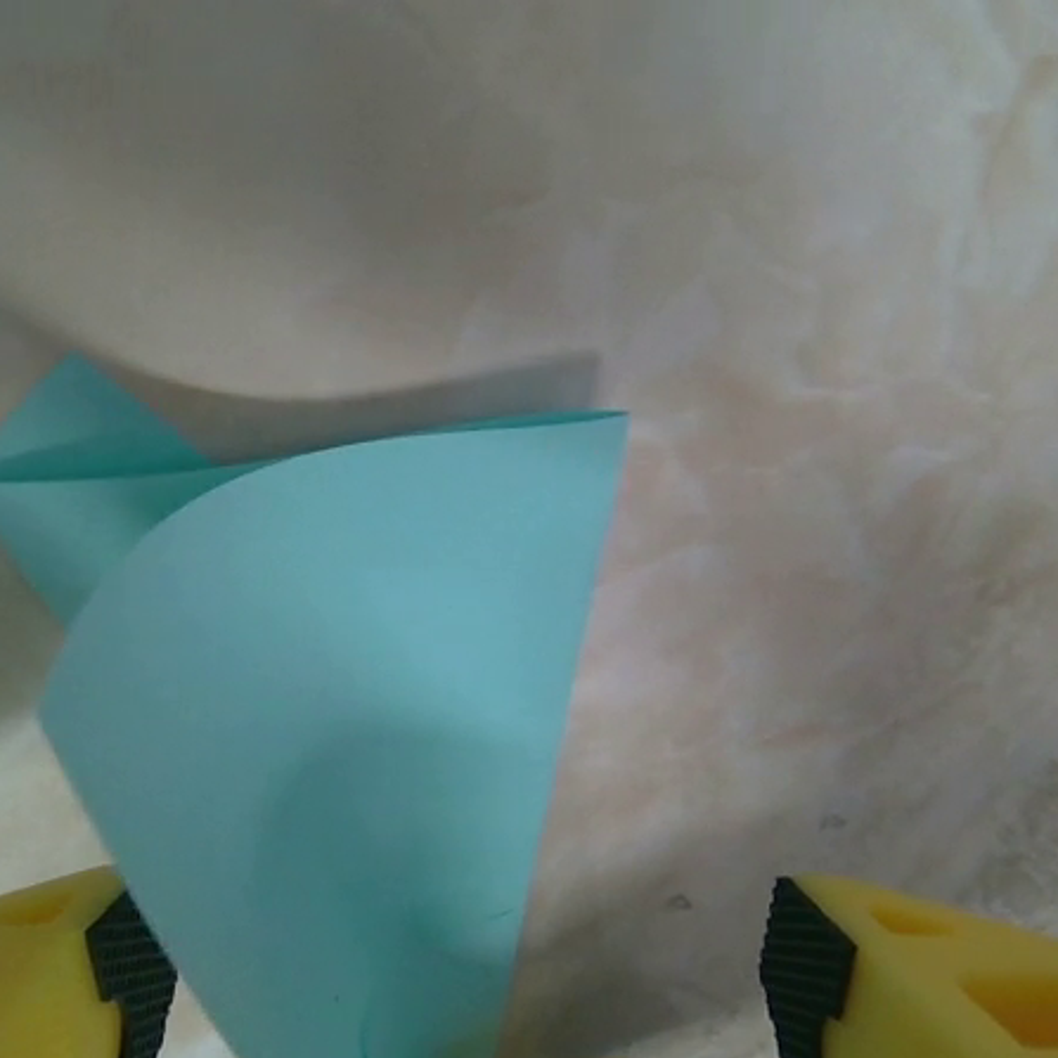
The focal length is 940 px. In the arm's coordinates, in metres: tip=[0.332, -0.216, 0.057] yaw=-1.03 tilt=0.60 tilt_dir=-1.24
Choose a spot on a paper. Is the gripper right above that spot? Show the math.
Paper: at (389, 592)
Going straight down, the gripper lands at: (298, 694)
Gap right in the picture: about 0.008 m
Gap up in the picture: about 0.020 m
Picture right, in the arm's axes = (cos(yaw), sin(yaw)) = (cos(-1.03), sin(-1.03)) = (0.515, -0.857)
Picture up, in the arm's axes = (-sin(yaw), cos(yaw)) = (0.857, 0.515)
Move = gap right * picture right + gap up * picture up = 0.008 * (0.515, -0.857) + 0.020 * (0.857, 0.515) = (0.021, 0.003) m
Goal = tip + move = (0.332, -0.216) + (0.021, 0.003) = (0.353, -0.213) m
Length of the move = sqrt(0.021^2 + 0.003^2) = 0.021 m
Lined up (within 0.02 m)? 0.021 >= 0.02, so no
